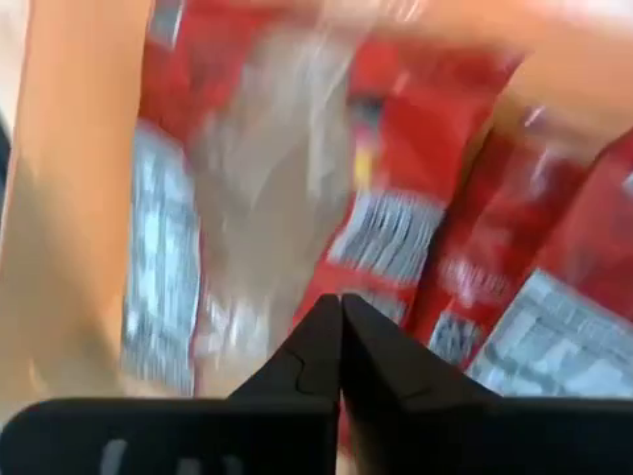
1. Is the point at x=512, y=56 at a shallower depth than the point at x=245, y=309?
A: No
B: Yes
B
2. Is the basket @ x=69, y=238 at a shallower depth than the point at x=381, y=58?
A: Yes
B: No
B
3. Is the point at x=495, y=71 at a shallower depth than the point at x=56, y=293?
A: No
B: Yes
B
